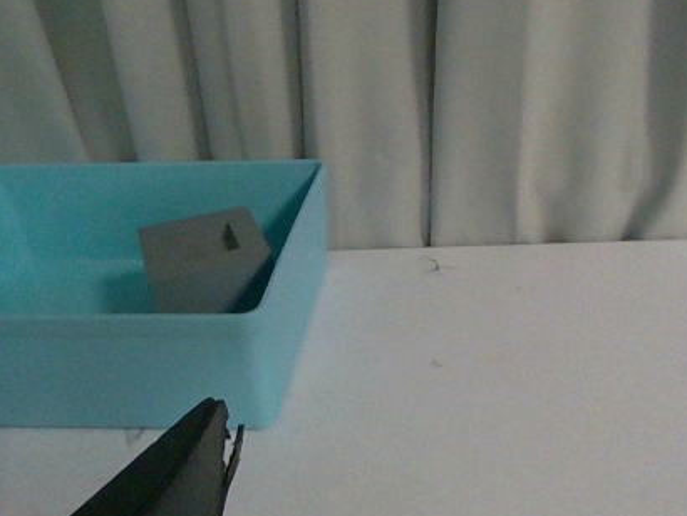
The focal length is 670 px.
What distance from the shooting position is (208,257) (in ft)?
1.656

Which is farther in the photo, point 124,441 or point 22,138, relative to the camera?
point 22,138

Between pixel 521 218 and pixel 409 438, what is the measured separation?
272 mm

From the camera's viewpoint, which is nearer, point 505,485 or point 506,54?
point 505,485

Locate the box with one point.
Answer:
(81, 347)

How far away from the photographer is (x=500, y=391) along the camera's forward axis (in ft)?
1.553

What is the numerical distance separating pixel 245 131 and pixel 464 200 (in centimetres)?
20.9

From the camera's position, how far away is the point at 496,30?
522 mm

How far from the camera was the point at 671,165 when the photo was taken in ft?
1.912

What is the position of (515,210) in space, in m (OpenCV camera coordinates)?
(0.163, -0.045, 0.618)

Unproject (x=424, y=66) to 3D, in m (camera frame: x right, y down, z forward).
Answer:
(0.070, -0.163, 0.563)

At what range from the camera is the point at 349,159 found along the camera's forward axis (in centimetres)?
60.5

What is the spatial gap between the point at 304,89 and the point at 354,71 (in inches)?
1.85

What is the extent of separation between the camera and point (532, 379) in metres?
0.480

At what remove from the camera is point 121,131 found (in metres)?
0.628

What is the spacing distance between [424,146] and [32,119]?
349mm

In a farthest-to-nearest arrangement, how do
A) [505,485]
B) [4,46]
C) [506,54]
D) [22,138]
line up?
[22,138] > [4,46] > [506,54] > [505,485]

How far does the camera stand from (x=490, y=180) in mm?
603
